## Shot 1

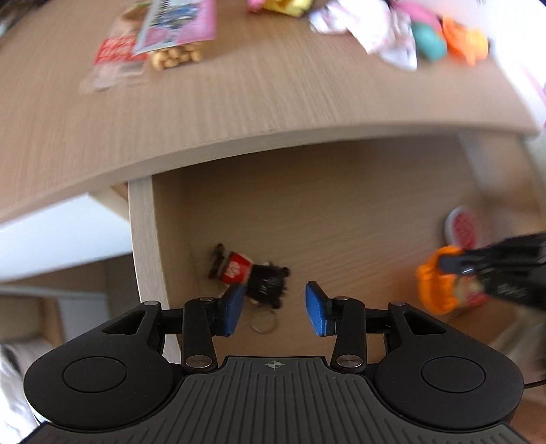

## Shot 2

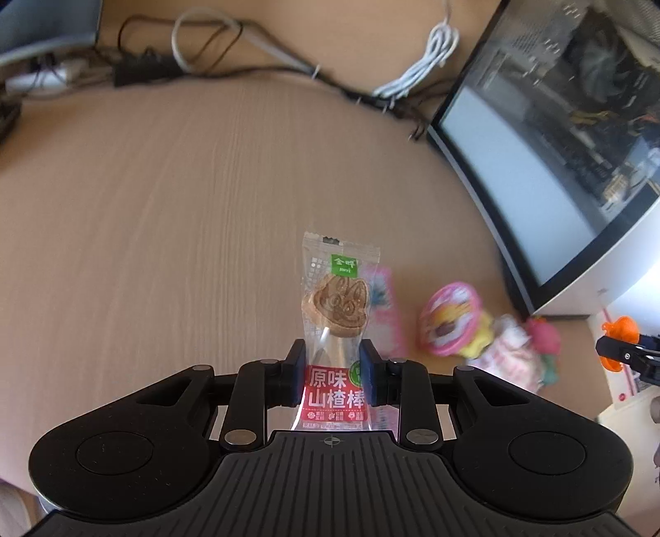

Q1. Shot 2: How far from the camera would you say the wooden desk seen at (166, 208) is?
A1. 8.3 inches.

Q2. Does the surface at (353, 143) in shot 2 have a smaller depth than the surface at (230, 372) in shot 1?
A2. Nope.

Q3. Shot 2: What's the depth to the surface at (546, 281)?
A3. 9.1 inches.

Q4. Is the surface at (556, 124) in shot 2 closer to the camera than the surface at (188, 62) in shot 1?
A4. Nope.

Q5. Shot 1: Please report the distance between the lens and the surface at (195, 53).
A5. 4.6 inches.

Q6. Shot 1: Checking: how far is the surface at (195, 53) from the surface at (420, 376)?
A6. 6.9 inches.

